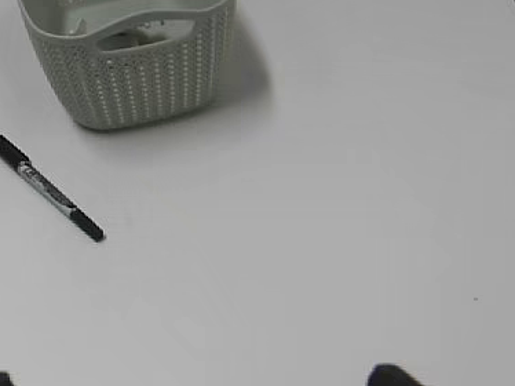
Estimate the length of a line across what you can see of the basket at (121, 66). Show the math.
True size ≈ 13.6 cm
Opposite edges: (36, 51), (226, 51)
Size in the image = 226 − 36 = 190 px
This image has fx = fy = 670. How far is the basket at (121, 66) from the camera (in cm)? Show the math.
Depth = focal length × true size ÷ size in the image = 670 × 13.6 ÷ 190 = 48.0 cm
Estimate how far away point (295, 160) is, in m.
0.49
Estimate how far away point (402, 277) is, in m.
0.42
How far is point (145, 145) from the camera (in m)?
0.51
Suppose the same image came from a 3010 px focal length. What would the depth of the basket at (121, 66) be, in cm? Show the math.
Depth = focal length × true size ÷ size in the image = 3010 × 13.6 ÷ 190 = 215.5 cm
